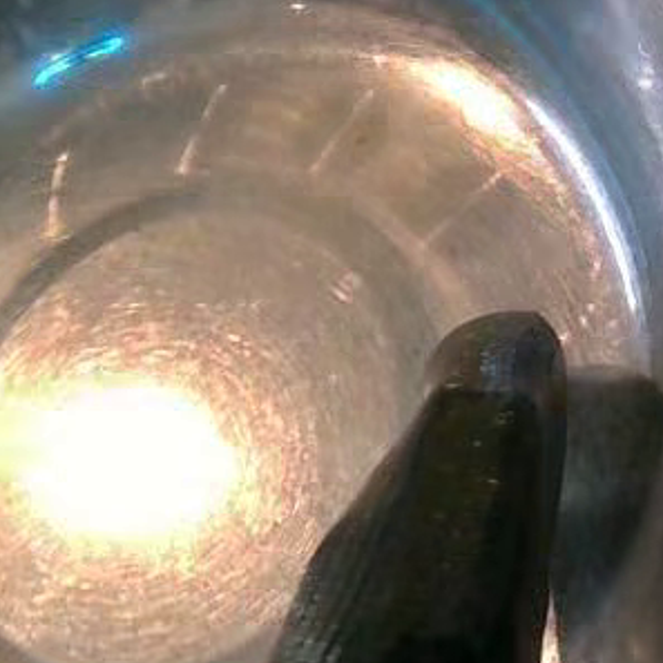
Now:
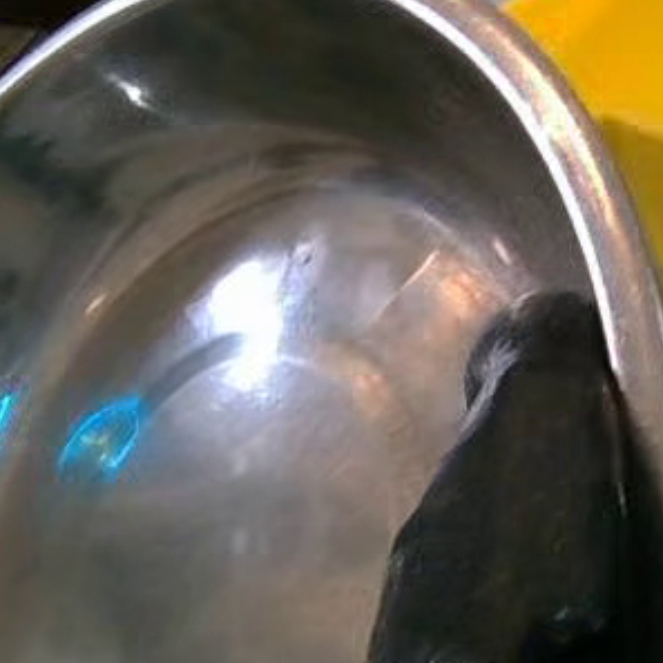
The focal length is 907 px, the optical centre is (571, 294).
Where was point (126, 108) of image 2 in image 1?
moved
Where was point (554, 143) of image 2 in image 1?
moved
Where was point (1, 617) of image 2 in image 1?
out of view
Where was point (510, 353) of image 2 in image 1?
on the gripper
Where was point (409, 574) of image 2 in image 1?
on the gripper
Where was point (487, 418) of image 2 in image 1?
on the gripper
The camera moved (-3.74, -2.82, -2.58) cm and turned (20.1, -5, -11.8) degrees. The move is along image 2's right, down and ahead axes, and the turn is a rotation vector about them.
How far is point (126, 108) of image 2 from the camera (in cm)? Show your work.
Match in image 1: it moved, so can't triangulate
Depth by eye ≈ 14.5 cm
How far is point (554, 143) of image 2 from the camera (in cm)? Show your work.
Match in image 1: it moved, so can't triangulate
Depth by eye ≈ 8.5 cm
